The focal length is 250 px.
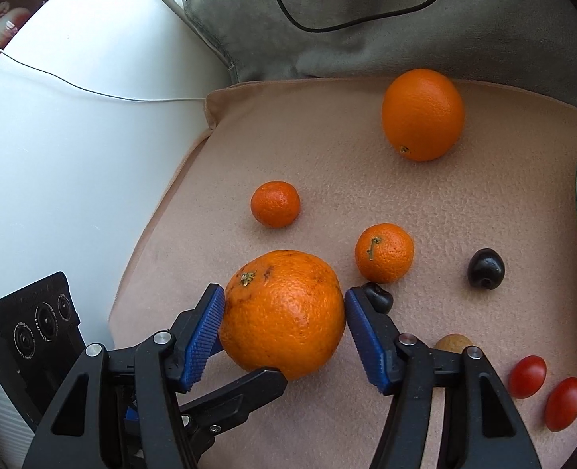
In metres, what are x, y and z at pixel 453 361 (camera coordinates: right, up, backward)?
(0.060, -0.047, -0.065)

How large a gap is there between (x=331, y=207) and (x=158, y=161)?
272mm

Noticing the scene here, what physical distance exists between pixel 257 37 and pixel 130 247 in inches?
13.83

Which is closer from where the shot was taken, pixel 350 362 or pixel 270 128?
pixel 350 362

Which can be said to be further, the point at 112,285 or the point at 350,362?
the point at 112,285

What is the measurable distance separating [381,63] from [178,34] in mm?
297

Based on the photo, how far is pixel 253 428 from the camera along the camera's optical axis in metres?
0.138

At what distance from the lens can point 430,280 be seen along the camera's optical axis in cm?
13.2

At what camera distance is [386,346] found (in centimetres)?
7.4

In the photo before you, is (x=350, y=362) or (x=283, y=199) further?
(x=283, y=199)

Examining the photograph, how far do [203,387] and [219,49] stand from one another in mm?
431

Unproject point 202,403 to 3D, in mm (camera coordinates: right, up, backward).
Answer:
(-36, -72, -81)

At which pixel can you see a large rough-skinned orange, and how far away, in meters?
(280,315), 0.101 meters

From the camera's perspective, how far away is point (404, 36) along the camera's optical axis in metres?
0.142

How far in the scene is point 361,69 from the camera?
20.5cm

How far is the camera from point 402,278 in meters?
0.143

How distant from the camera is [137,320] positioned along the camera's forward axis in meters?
0.261

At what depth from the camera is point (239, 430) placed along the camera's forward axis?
0.467 feet

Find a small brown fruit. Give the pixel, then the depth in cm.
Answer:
(454,341), 9.7 cm
